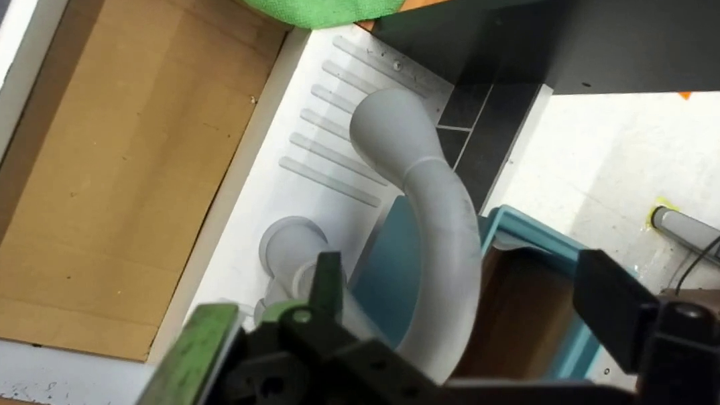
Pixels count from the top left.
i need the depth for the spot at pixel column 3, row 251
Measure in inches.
15.1 inches
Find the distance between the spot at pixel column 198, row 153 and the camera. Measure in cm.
42.0 centimetres
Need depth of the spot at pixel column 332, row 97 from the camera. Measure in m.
0.352 metres
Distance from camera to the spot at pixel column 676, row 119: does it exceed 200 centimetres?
no
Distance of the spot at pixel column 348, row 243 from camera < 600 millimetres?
yes
